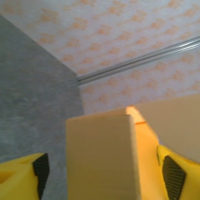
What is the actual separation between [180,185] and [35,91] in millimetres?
467

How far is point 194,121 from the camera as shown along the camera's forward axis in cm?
6.5

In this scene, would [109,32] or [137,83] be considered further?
[137,83]

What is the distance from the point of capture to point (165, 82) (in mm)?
746

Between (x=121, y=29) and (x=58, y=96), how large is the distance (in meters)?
0.33

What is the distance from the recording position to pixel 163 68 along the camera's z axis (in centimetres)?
76.5

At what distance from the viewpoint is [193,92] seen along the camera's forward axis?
2.277ft

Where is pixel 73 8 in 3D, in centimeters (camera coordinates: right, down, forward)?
(-7.4, -26.1, 46.5)

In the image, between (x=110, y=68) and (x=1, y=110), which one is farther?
(x=110, y=68)

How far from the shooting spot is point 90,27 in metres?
0.55

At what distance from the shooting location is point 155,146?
19.6 cm

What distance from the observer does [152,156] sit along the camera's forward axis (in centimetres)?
18.4

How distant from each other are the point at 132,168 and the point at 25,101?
1.345 feet

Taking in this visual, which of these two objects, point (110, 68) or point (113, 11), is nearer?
point (113, 11)

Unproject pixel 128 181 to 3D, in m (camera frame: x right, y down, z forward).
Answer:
(0.014, 0.038, 0.077)

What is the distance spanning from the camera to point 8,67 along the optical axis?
15.87 inches

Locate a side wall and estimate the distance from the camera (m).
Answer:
(100, 158), 0.086 m

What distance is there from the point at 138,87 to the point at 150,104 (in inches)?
28.48
